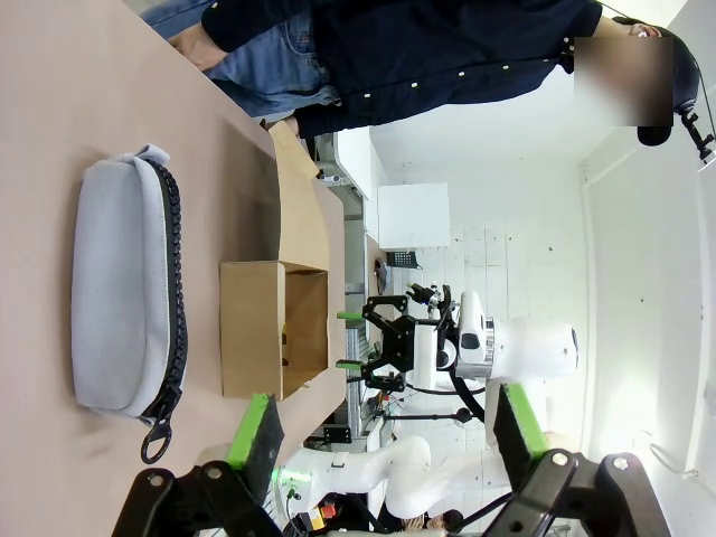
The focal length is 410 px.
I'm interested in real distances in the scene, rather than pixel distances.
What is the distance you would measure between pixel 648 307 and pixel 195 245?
2745 mm

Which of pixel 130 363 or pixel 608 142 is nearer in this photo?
pixel 130 363

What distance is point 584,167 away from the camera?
124.49 inches

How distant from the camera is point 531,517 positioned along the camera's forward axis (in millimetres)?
72

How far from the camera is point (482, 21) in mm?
527

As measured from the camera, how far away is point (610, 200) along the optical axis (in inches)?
107.30

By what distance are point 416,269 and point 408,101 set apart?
2309 mm

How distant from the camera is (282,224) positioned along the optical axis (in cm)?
50.9

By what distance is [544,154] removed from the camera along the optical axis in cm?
310.6

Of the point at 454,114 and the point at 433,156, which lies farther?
the point at 433,156

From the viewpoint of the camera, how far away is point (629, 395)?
2401 millimetres

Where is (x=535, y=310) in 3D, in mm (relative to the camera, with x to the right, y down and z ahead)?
(1520, 307, 3256)

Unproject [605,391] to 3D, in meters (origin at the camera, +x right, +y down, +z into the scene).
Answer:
(2.058, 0.968, 2.845)

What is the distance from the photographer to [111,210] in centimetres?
27.1

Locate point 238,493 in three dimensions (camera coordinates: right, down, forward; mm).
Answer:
(-30, 54, 87)

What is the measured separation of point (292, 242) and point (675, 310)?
7.733 feet

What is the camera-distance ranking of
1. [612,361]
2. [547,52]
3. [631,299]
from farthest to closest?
[612,361] → [631,299] → [547,52]

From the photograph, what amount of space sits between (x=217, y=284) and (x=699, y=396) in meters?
2.332

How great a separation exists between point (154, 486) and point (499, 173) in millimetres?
3583

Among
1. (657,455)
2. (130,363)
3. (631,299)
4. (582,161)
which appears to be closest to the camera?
(130,363)

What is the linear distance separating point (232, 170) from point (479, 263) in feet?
9.932

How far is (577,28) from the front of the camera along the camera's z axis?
0.526 m

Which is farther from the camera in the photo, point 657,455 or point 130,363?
point 657,455
